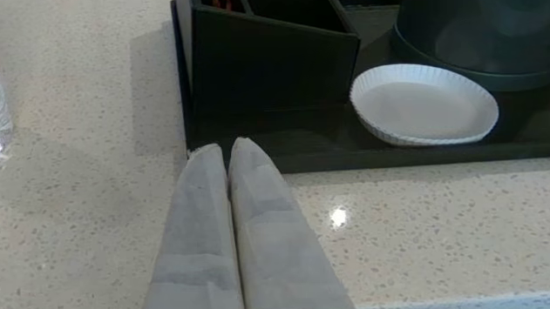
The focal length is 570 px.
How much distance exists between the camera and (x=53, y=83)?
1.534 feet

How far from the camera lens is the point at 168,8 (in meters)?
0.59

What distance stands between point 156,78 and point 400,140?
20.7cm

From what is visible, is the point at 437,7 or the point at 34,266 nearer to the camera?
the point at 34,266

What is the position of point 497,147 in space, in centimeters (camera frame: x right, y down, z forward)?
(14.8, -0.3, 41.8)

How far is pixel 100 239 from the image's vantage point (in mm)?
340

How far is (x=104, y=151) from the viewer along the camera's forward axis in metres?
0.40

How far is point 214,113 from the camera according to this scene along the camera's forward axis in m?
0.43

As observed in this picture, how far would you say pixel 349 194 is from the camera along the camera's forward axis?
39.1 cm

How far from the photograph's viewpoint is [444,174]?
16.36 inches

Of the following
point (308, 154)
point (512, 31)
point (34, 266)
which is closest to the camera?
point (34, 266)

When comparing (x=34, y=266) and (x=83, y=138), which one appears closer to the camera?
(x=34, y=266)

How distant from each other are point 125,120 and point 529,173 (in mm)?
291

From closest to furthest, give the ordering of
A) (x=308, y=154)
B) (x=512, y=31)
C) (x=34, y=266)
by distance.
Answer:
(x=34, y=266) → (x=308, y=154) → (x=512, y=31)

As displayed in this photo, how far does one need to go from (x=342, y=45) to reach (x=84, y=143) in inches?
7.81

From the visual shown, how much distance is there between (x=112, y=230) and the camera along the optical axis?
1.135ft

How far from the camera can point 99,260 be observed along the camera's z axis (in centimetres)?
32.7

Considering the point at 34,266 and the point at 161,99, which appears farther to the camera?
the point at 161,99

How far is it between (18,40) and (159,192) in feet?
0.86

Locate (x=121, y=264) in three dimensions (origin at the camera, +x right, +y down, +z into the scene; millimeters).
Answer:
(-91, 66, 327)

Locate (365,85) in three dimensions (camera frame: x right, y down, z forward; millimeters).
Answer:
(69, -54, 476)

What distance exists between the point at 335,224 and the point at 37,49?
0.33 meters

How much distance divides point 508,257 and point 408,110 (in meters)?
0.14
